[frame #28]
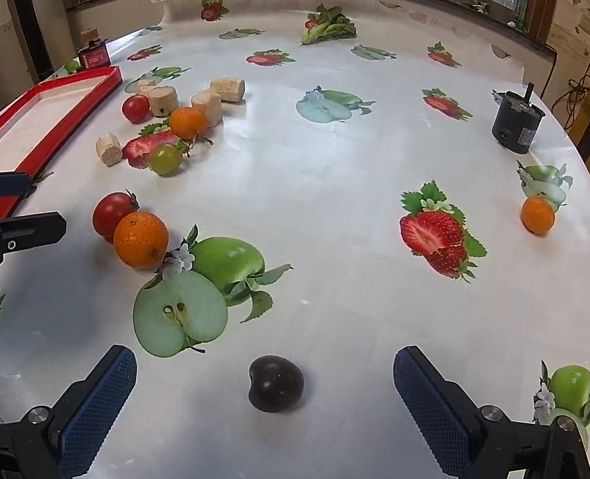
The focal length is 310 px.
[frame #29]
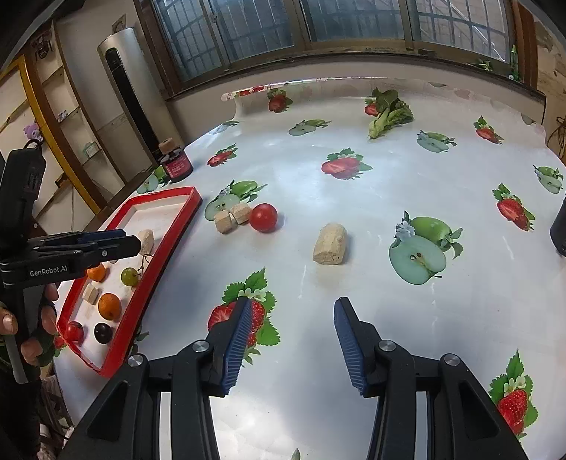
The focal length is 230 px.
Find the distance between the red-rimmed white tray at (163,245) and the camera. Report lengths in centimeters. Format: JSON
{"answer_cm": 26.7}
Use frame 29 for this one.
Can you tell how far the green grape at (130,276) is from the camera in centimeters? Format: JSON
{"answer_cm": 25.4}
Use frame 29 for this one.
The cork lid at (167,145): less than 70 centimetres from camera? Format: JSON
{"answer": true}
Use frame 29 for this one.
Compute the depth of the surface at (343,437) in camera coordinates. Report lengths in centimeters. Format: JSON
{"answer_cm": 10.8}
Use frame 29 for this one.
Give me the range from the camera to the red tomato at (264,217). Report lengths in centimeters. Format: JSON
{"answer_cm": 25.3}
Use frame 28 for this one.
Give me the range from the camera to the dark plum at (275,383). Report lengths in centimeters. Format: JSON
{"answer_cm": 12.8}
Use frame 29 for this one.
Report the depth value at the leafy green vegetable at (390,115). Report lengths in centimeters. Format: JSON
{"answer_cm": 37.8}
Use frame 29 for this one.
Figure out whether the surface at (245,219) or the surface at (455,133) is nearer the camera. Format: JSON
{"answer": "surface at (245,219)"}
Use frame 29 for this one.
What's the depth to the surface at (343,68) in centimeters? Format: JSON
{"answer_cm": 100.2}
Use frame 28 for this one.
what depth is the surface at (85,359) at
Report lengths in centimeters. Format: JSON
{"answer_cm": 14.5}
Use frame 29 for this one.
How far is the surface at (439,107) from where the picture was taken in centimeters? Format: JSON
{"answer_cm": 37.4}
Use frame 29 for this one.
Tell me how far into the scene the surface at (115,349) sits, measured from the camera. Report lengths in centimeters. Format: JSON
{"answer_cm": 17.4}
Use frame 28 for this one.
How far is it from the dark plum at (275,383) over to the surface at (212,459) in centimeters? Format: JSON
{"answer_cm": 5.4}
